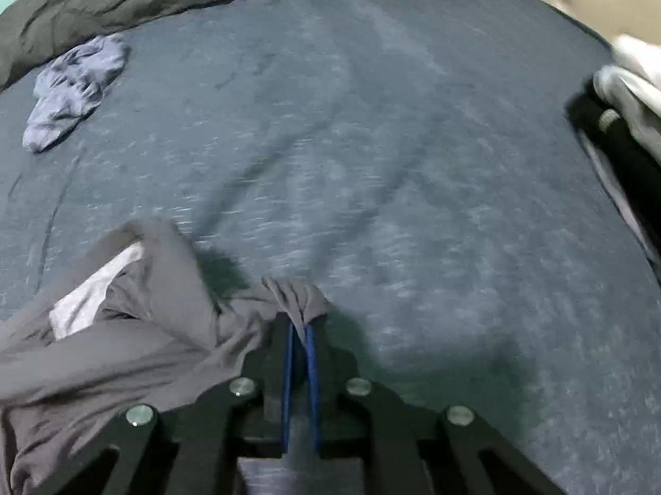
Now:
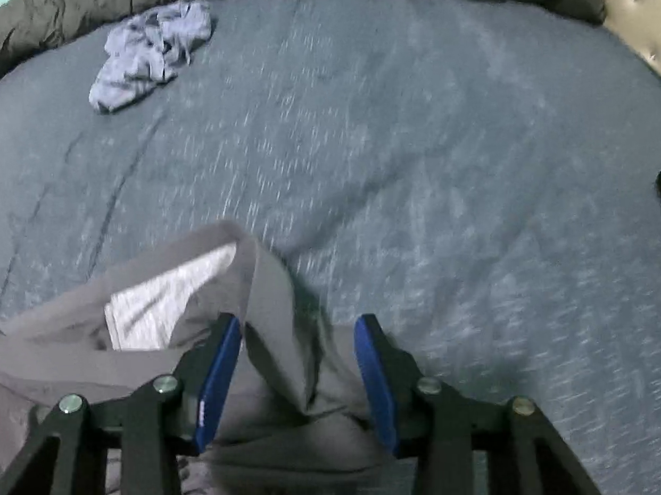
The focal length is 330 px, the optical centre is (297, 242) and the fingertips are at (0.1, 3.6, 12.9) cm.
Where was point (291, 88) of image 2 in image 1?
[192, 100]
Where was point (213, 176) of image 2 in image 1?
[126, 190]
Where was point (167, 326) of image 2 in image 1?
[93, 316]
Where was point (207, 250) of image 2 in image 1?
[120, 250]
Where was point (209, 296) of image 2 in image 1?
[120, 286]
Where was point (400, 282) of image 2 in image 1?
[280, 247]
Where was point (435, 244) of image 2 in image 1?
[314, 209]
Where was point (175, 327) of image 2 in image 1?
[96, 315]
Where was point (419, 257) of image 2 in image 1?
[298, 222]
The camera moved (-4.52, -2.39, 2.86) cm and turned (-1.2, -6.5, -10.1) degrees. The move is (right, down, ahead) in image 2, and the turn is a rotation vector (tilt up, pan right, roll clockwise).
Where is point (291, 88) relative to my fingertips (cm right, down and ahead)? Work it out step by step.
Match in image 1: (192, 100)
Lens distortion: too large to triangulate
Estimated depth ≈ 30.3 cm
Right of the camera ≈ -0.6 cm
Down from the camera ≈ -15.3 cm
From the fingertips = (right, down, depth) - fingertips = (-0.6, -15.3, 30.3) - (0.1, 3.6, 12.9) = (-0.7, -18.9, 17.4) cm
Between the fingers? no
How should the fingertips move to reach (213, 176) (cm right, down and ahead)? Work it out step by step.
Match in image 1: (126, 190)
Lens distortion: too large to triangulate
Estimated depth ≈ 24.3 cm
Right of the camera ≈ -6.5 cm
Down from the camera ≈ -5.0 cm
From the fingertips = (right, down, depth) - fingertips = (-6.5, -5.0, 24.3) - (0.1, 3.6, 12.9) = (-6.6, -8.6, 11.4) cm
Between the fingers? no
